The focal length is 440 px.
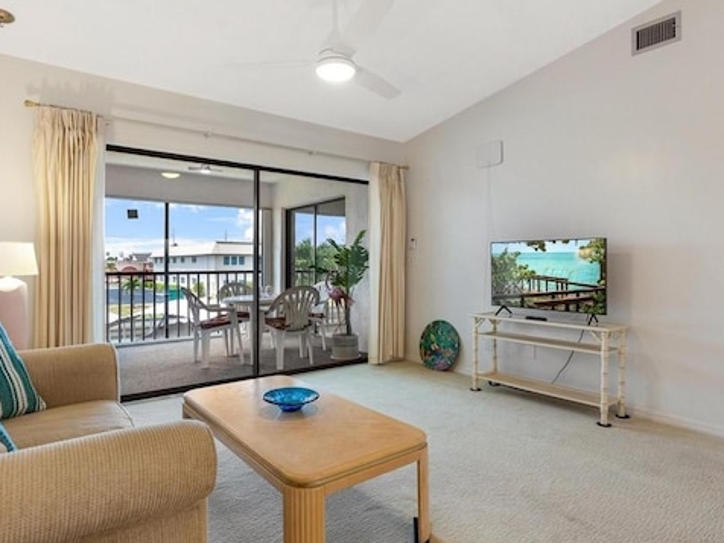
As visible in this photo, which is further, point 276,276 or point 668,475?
point 276,276

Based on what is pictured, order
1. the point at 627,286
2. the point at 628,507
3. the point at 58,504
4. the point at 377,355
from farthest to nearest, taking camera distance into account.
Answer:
the point at 377,355, the point at 627,286, the point at 628,507, the point at 58,504

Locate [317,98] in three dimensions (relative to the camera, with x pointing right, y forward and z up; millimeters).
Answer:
(-400, 3925, 1561)

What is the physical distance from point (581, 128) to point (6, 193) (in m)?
4.30

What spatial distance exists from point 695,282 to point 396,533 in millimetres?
2600

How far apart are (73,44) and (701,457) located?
4.71 metres

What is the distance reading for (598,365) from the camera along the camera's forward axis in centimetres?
346

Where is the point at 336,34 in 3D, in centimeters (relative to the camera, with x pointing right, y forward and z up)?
(-13, 237, 129)

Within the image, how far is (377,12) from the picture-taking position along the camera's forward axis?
2.22 meters

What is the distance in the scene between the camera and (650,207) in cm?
316

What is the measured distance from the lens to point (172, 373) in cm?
435

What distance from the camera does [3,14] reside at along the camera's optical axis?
2628 millimetres

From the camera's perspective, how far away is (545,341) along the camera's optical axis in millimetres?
3483

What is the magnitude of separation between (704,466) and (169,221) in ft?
15.6

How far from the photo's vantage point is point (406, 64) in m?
3.56

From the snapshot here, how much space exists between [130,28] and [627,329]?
4.05 m

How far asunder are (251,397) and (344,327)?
9.66 feet

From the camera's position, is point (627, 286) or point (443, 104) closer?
point (627, 286)

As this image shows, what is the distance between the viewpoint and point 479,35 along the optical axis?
3256 millimetres

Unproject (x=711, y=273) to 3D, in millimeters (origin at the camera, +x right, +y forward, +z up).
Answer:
(2329, 2877, -9)

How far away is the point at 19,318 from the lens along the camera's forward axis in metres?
2.82

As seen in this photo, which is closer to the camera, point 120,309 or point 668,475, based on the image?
point 668,475

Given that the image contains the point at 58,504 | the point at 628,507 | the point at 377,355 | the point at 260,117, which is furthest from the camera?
the point at 377,355
